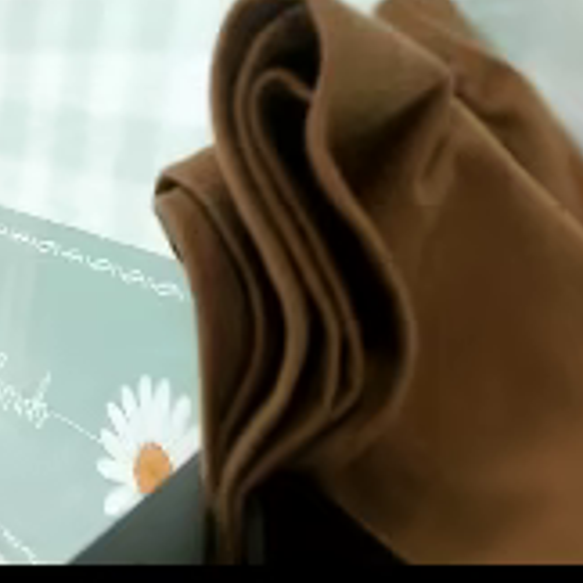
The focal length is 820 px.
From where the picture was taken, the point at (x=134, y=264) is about 51 cm away.
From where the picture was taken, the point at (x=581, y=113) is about 33 cm away.
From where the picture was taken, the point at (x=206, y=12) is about 47 cm away.
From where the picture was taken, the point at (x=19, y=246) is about 61 cm away.
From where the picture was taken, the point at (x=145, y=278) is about 51 cm away.
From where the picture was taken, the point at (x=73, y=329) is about 56 cm away.
